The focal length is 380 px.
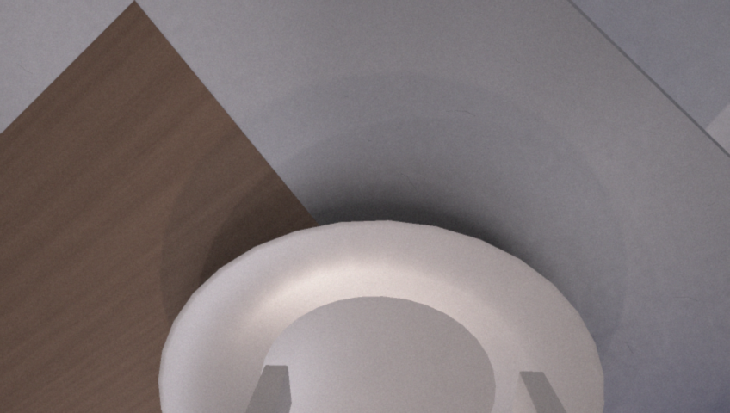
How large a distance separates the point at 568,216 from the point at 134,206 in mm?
236

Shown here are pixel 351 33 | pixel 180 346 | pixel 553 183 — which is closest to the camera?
pixel 351 33

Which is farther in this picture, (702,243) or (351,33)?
(702,243)

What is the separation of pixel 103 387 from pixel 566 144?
0.326 meters

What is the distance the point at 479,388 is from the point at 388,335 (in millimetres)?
71

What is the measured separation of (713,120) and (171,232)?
1.082 metres

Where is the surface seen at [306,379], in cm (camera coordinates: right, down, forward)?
(-3.8, 11.2, 24.4)

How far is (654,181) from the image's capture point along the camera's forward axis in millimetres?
193

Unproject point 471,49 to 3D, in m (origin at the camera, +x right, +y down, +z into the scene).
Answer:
(0.049, -0.072, 0.175)

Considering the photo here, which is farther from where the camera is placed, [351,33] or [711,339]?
[711,339]

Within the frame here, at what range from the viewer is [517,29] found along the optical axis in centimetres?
17.1

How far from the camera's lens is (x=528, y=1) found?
0.547 ft

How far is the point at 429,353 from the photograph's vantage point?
23.3cm

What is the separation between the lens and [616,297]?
218 mm

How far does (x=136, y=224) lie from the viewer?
0.213 meters

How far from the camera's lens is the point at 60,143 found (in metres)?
0.198

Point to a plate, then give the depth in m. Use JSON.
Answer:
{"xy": [378, 327], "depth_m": 0.227}

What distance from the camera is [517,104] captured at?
0.599 feet
